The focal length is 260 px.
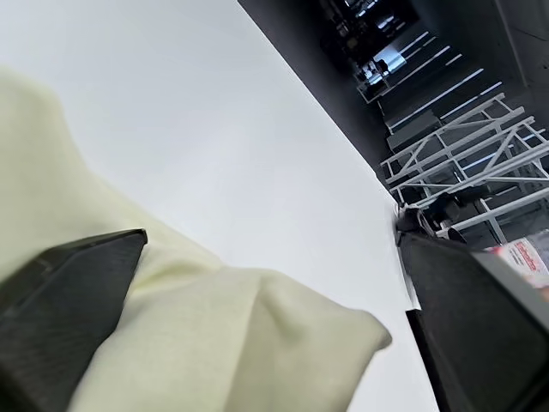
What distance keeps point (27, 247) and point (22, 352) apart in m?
0.06

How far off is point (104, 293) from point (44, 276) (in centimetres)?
2.2

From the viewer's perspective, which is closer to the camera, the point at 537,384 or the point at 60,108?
the point at 537,384

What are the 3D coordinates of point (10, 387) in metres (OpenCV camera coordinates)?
(-0.048, 0.030, 0.046)

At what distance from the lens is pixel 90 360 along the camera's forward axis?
0.07m

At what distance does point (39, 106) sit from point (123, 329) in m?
0.10

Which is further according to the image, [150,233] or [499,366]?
[150,233]

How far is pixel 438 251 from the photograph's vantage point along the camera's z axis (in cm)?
7.2

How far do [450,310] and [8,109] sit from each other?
0.545 feet

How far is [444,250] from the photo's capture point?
70mm

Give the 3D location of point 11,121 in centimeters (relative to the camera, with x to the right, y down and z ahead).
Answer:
(-10.1, -3.8, 9.9)

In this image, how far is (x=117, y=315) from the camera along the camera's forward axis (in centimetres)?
7.9

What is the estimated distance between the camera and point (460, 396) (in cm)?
6.2

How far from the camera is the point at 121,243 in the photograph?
8.0cm

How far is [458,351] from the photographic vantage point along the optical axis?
63 millimetres

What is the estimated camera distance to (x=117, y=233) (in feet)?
0.27

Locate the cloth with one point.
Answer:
(171, 343)
